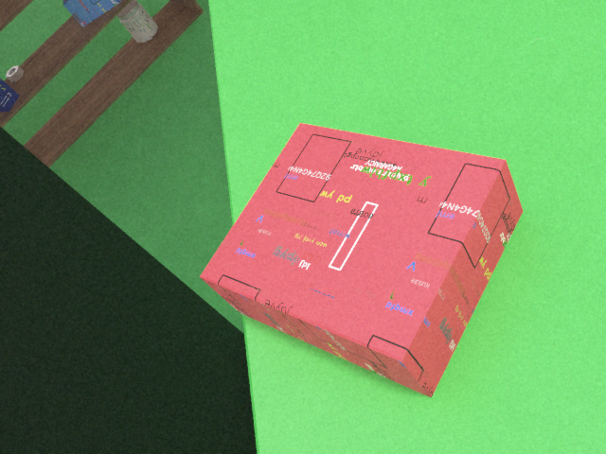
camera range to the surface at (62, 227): 821 millimetres
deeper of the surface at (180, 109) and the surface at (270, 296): The surface at (180, 109)
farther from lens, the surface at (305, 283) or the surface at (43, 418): The surface at (43, 418)
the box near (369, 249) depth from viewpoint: 232 millimetres
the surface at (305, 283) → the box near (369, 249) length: 26 millimetres
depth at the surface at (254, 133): 347 millimetres
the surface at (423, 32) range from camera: 333 millimetres
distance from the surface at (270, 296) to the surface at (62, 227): 647 millimetres
